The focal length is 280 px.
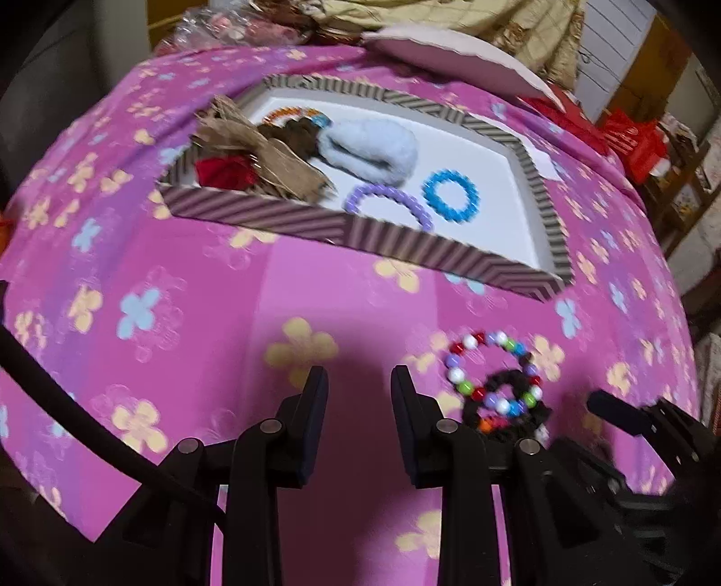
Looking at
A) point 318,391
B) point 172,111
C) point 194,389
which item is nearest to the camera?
point 318,391

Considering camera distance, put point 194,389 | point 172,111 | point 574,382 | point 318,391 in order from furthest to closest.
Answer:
point 172,111
point 574,382
point 194,389
point 318,391

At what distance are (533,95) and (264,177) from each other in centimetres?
58.1

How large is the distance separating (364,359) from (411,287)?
0.060m

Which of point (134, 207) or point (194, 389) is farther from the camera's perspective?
point (134, 207)

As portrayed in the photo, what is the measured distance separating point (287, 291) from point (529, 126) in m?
0.550

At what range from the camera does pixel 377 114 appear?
283 millimetres

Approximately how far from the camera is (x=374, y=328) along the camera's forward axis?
0.171 meters

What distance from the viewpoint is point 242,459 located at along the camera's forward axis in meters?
0.062

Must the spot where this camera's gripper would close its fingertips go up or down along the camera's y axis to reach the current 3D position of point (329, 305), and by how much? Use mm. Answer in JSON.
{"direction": "up", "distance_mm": 33}

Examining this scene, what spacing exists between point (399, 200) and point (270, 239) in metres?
0.107

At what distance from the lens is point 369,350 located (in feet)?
0.539

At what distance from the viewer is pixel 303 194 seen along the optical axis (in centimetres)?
17.8

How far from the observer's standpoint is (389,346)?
0.548ft

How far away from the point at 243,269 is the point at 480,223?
0.655 feet

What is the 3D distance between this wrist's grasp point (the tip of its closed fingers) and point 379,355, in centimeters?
3.5

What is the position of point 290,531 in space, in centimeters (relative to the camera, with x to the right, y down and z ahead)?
(-3.9, 12.5, 11.1)

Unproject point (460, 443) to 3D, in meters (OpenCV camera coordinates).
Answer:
(0.028, 0.040, 0.068)

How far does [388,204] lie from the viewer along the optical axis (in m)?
0.215

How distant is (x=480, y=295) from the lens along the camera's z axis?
0.195 meters

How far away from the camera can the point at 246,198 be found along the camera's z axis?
0.155m

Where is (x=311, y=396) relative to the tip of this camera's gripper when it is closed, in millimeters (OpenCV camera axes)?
(-18, -1, -35)

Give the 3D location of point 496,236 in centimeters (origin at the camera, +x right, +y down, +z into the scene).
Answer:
(12.2, -6.0, 22.3)

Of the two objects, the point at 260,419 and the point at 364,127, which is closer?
the point at 260,419

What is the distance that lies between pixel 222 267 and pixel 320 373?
0.111m

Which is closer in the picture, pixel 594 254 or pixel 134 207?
pixel 134 207

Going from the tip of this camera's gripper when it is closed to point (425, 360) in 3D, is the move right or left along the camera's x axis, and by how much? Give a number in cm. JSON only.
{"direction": "right", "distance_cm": 4.0}
